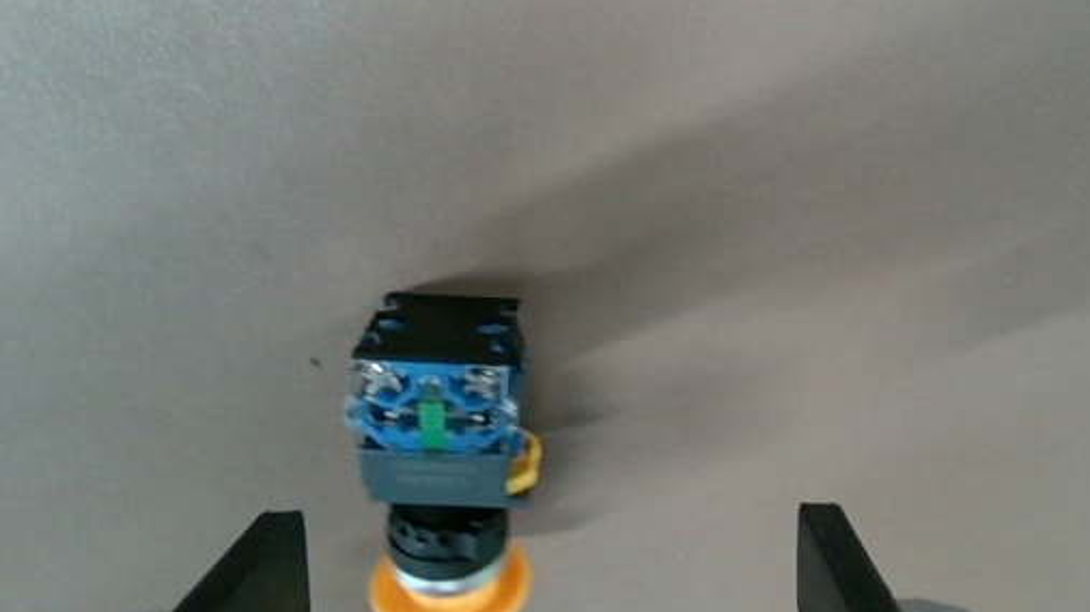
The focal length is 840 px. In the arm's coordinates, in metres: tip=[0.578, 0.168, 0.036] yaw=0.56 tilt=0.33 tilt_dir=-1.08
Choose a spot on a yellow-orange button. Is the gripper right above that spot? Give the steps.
Yellow-orange button: pixel (440, 462)
Going straight down, the gripper lands at: (572, 384)
Error right in the picture ≈ -0.027 m
Error up in the picture ≈ 0.000 m
Picture right, in the arm's axes = (cos(yaw), sin(yaw)) = (cos(0.56), sin(0.56)) = (0.847, 0.531)
Picture up, in the arm's axes = (-sin(yaw), cos(yaw)) = (-0.531, 0.847)
Move = error right * picture right + error up * picture up = -0.027 * (0.847, 0.531) + 0.000 * (-0.531, 0.847) = (-0.023, -0.014) m
Target = tip + move = (0.578, 0.168) + (-0.023, -0.014) = (0.555, 0.154) m
Length of the move = sqrt((-0.023)^2 + (-0.014)^2) = 0.027 m
Lined up (within 0.02 m)? 0.027 >= 0.02, so no
